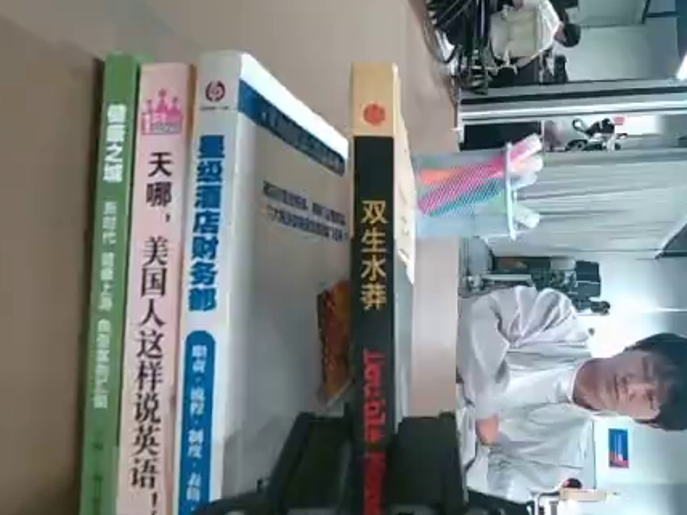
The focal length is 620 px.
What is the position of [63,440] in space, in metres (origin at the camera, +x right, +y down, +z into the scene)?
(-0.075, 0.050, 0.178)

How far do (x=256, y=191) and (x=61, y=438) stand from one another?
85 mm

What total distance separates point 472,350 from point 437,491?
1169mm

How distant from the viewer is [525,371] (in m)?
1.297

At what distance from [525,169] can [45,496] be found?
45.9 centimetres

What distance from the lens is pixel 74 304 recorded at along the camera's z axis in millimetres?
182

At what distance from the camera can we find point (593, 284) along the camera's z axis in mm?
6409

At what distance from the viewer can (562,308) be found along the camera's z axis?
4.476 feet

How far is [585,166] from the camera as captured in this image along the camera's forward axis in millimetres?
4937

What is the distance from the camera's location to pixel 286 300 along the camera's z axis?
0.675 ft

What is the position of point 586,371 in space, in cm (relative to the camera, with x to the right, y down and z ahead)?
(54.3, 25.5, 133.7)

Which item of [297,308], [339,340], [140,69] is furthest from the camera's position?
[339,340]

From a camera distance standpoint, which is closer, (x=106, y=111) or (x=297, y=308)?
(x=106, y=111)

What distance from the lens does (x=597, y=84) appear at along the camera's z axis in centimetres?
81.7

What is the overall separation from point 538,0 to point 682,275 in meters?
3.295

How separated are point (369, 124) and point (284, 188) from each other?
7.1 cm

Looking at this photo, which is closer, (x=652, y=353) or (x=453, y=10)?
(x=453, y=10)

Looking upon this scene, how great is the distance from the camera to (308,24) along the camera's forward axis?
35.3cm

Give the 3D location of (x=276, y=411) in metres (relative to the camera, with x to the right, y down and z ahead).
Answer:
(-0.020, 0.048, 0.198)

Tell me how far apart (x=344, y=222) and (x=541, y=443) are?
1.218m

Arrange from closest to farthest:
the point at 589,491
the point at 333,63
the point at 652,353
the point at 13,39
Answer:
1. the point at 13,39
2. the point at 333,63
3. the point at 652,353
4. the point at 589,491

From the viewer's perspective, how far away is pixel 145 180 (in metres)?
0.184

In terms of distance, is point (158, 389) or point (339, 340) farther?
point (339, 340)
